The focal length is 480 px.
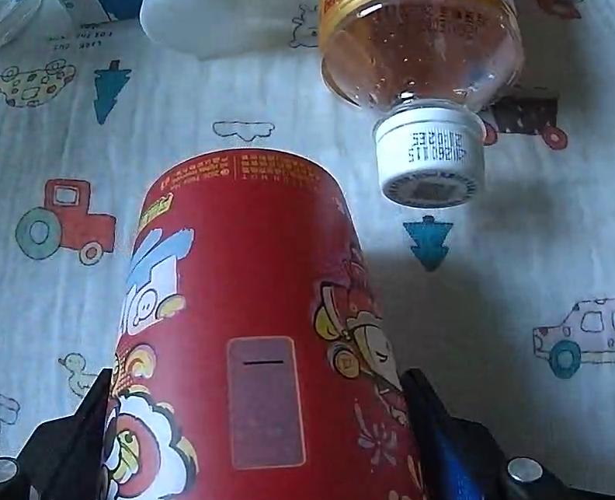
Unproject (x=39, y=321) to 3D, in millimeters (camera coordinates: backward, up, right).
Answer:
(-153, -26, -97)

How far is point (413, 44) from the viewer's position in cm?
12.1

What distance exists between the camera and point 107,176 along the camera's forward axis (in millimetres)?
168

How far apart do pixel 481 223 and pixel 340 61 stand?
0.232 feet

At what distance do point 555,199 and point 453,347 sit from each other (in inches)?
2.63

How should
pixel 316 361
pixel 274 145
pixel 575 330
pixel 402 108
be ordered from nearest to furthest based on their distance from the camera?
pixel 316 361
pixel 402 108
pixel 575 330
pixel 274 145

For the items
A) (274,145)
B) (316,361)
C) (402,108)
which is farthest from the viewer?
(274,145)

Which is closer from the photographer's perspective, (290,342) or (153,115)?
(290,342)

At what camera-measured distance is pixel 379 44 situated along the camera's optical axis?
0.123m

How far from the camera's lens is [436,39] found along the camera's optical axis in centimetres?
12.0

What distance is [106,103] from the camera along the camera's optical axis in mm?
178

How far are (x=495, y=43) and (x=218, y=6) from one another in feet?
0.310

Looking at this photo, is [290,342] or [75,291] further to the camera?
[75,291]

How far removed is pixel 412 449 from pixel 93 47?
8.04 inches

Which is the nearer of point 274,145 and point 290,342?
point 290,342

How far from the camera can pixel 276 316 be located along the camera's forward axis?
0.080 m

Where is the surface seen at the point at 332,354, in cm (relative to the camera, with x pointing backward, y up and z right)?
(-8.0, -1.8, 0.4)

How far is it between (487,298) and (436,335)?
0.84 inches

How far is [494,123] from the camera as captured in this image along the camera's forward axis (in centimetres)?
16.6

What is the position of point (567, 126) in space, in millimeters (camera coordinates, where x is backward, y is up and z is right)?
(-164, 48, 103)

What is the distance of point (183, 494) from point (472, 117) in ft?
0.359

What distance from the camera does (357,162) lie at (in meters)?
0.164

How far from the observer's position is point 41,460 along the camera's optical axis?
68mm
